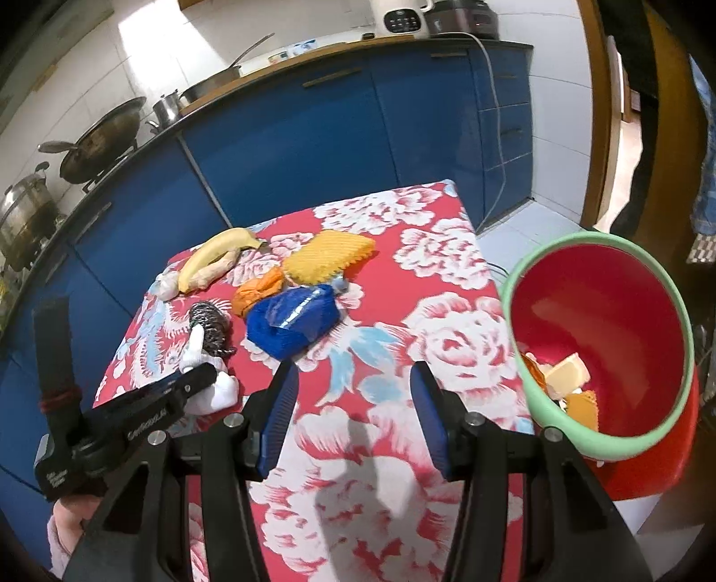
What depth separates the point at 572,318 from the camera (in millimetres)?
308

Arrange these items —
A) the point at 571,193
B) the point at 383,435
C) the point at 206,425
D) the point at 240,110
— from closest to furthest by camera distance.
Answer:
the point at 383,435 < the point at 206,425 < the point at 240,110 < the point at 571,193

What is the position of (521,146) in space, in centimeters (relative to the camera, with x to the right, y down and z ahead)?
(69.3, -62.9, 86.9)

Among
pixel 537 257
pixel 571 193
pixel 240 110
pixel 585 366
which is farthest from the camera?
pixel 571 193

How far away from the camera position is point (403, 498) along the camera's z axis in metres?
0.132

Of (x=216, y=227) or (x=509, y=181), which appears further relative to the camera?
(x=509, y=181)

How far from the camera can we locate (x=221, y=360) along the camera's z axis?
232 millimetres

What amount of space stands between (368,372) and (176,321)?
29.1 centimetres

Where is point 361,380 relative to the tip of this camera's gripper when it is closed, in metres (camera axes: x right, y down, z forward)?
(0.003, 0.025, 0.068)

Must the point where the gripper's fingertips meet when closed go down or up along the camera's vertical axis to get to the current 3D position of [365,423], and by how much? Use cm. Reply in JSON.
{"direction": "down", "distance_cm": 4.9}

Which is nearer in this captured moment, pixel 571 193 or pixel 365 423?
pixel 365 423

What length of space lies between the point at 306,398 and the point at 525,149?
1250 millimetres

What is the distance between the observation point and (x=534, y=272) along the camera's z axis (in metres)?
0.257

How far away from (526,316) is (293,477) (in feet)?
1.074

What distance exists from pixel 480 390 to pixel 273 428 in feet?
0.462

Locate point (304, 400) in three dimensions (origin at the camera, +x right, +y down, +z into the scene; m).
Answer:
(-0.040, 0.080, 0.198)

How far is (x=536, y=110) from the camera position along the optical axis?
2.506 feet

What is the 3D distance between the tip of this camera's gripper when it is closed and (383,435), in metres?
0.068

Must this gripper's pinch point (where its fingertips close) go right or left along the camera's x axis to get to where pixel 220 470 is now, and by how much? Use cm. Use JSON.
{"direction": "left", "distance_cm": 3.6}

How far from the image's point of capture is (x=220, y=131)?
0.454m

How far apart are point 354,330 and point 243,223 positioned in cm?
50.4

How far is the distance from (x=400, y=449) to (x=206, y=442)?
12.9 cm

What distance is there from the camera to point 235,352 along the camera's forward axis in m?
0.253

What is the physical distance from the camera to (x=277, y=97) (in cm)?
46.3

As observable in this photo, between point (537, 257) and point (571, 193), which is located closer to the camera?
point (537, 257)

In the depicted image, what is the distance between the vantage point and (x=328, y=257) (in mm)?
264

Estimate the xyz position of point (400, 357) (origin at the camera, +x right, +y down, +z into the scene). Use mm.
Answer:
(33, 45, 202)
